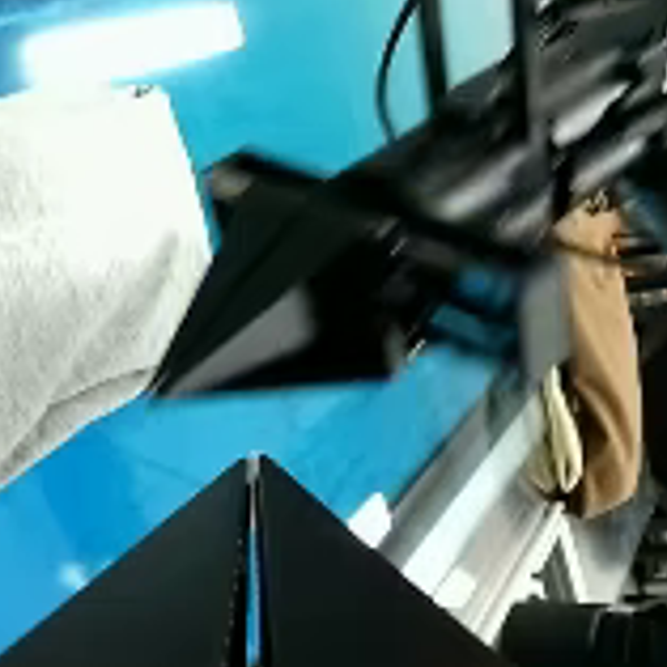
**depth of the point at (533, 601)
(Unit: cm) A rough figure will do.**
83 cm.

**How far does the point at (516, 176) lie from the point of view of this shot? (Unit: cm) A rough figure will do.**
36 cm.

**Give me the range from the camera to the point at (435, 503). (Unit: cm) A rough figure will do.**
78 cm.

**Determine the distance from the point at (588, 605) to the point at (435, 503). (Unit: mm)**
146 mm.

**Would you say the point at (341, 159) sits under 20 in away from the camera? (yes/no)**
No.

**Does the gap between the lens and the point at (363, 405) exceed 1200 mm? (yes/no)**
No.

